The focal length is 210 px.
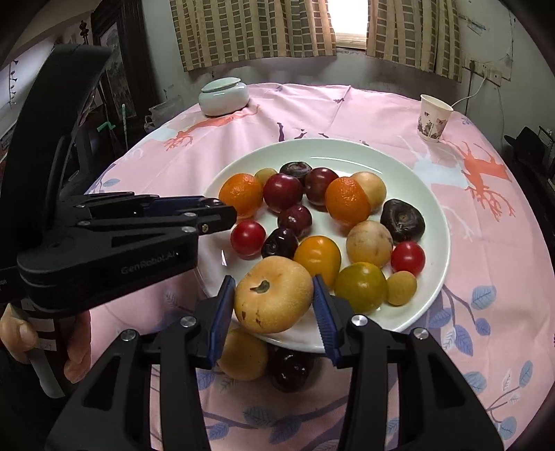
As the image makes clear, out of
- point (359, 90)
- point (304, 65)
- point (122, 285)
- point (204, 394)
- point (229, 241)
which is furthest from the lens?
point (304, 65)

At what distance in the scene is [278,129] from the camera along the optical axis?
365mm

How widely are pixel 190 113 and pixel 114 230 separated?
23.26 inches

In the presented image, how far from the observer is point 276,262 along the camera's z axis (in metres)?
0.116

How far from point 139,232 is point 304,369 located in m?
0.119

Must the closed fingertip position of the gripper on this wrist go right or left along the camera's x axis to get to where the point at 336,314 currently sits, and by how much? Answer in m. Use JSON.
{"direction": "right", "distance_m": 0.025}

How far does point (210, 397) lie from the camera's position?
4.66 inches

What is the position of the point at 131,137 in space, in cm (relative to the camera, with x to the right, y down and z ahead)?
(-115.0, -72.3, 132.6)

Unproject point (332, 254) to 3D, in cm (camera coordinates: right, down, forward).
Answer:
(4.2, 2.0, 15.0)

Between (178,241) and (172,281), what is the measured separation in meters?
0.142

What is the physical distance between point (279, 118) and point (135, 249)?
0.418 m

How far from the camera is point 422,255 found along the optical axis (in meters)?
0.143

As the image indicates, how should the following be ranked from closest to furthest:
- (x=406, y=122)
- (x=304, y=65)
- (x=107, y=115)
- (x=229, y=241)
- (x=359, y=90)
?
(x=229, y=241)
(x=406, y=122)
(x=359, y=90)
(x=304, y=65)
(x=107, y=115)

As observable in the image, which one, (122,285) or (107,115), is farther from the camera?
(107,115)

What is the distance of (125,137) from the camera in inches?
51.97

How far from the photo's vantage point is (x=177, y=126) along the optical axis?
0.481 m

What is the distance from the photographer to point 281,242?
168 millimetres

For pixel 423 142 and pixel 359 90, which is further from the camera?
pixel 359 90

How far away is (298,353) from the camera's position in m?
0.120

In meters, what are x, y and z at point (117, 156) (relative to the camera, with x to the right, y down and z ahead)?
(-1.398, -0.626, 1.435)

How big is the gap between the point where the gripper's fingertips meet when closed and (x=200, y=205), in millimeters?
88

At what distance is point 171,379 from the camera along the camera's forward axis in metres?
0.046

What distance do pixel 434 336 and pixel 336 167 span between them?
0.737ft

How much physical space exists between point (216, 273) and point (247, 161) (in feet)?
0.490

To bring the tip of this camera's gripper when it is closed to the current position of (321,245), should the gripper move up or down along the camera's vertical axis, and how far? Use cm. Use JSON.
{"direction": "up", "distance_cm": 2.3}

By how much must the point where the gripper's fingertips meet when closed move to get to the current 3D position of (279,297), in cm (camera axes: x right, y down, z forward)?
(0.1, -0.2, -2.8)
